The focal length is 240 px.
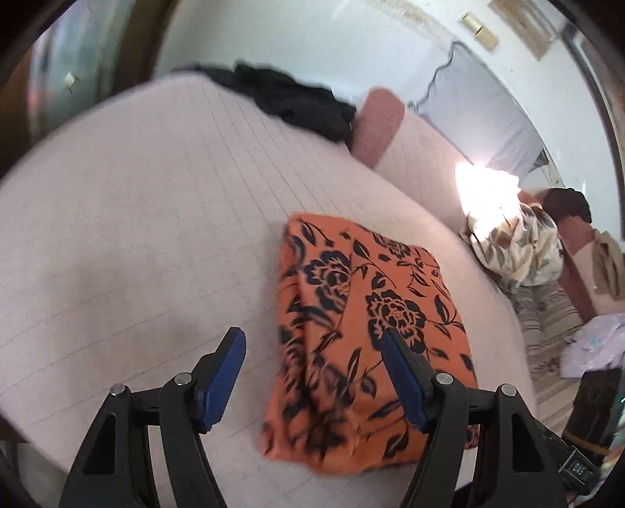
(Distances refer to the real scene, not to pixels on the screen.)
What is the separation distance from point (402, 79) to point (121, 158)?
2.890ft

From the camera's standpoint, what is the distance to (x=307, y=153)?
0.46 m

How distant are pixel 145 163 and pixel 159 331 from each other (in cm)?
23.3

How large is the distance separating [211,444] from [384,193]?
0.58 meters

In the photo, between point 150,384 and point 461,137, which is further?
point 461,137

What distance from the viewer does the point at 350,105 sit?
1.748 feet

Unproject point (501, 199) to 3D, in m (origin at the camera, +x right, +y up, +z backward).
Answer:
(0.625, 0.227, -0.589)

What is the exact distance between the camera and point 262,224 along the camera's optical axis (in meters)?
0.29

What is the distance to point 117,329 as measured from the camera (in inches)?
5.55

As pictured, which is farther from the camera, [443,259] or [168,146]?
[443,259]

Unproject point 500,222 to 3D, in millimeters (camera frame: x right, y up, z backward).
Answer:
(598, 145, -584)

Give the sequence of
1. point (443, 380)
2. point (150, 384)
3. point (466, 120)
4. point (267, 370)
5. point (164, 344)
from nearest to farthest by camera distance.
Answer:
1. point (443, 380)
2. point (150, 384)
3. point (164, 344)
4. point (267, 370)
5. point (466, 120)

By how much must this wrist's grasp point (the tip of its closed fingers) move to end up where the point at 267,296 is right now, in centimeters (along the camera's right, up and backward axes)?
(-4.3, 0.7, -10.2)

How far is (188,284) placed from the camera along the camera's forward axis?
0.20 m

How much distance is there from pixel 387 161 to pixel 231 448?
0.69m

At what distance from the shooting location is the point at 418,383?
0.237 ft

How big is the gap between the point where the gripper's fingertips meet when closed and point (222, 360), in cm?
5.8

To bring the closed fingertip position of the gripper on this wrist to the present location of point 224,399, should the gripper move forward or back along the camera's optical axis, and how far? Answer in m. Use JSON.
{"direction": "back", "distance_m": 0.054}

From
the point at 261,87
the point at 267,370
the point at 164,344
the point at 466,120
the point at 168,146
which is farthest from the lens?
the point at 466,120

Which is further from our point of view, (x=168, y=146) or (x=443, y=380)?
(x=168, y=146)

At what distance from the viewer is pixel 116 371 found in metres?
0.12

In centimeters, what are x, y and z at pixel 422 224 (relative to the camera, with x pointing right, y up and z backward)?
(28.3, 11.3, -56.4)

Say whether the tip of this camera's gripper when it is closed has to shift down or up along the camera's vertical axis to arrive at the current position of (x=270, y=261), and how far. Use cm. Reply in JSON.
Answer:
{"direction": "up", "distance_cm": 4.3}

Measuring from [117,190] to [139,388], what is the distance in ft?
0.71

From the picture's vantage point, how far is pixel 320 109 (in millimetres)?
467

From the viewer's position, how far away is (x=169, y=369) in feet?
0.49

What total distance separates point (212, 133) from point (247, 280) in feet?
0.97
